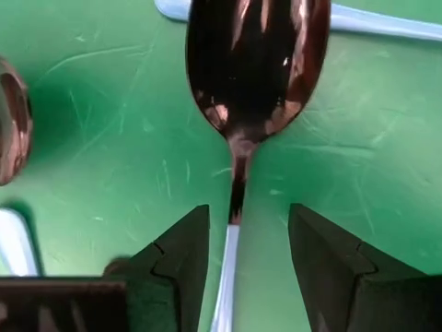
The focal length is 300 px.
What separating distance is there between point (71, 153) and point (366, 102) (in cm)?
11.5

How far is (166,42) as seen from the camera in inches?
4.21

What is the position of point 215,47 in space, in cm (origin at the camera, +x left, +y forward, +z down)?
(0.2, 9.2, -3.7)

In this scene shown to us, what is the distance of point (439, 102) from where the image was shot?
0.105 metres

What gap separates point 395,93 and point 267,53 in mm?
50

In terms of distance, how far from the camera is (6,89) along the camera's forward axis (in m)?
0.090

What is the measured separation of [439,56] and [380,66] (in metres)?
0.019

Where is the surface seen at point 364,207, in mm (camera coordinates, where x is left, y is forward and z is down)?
(-56, 116, 16)

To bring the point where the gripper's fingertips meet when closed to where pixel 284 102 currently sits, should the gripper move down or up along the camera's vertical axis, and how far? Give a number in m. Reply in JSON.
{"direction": "up", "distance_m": 0.039}

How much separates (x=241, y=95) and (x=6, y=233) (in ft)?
0.368

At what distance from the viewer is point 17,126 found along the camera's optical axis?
93 millimetres

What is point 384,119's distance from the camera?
108 mm

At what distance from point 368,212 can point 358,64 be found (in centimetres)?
5.5

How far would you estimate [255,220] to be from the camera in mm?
120

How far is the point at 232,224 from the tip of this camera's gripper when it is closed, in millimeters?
8

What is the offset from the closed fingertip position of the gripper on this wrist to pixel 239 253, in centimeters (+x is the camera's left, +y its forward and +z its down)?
(0.1, 1.5, 1.7)

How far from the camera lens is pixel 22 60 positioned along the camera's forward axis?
111 millimetres

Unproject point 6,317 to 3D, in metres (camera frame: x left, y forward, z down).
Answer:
(0.026, 0.036, 0.019)

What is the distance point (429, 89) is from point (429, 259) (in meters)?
0.067

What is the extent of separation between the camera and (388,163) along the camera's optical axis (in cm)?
11.2

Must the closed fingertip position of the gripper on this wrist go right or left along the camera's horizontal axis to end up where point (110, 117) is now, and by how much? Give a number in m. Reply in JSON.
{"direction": "left", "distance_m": 0.052}

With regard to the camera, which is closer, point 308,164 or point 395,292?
point 395,292

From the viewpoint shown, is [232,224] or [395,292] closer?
[395,292]

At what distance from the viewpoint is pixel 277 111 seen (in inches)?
3.81
